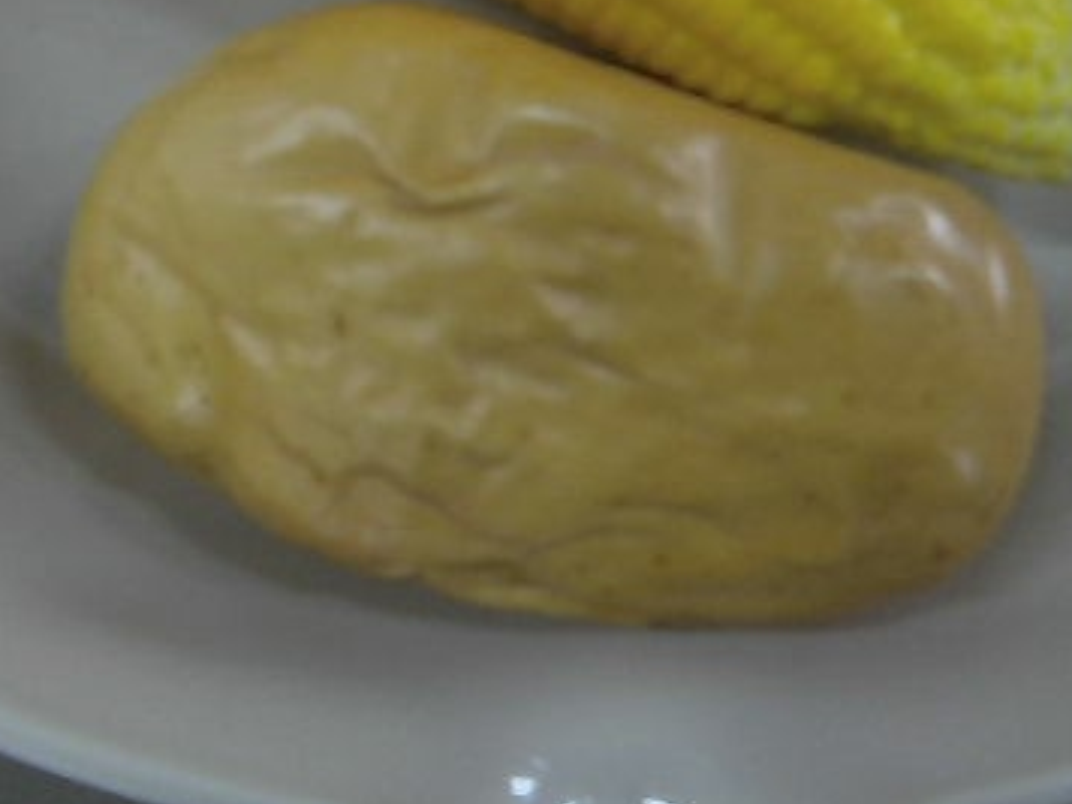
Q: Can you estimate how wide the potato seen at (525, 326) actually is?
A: about 5.3 cm
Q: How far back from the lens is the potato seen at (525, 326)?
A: about 12.9 cm
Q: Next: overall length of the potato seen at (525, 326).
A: about 9.6 cm
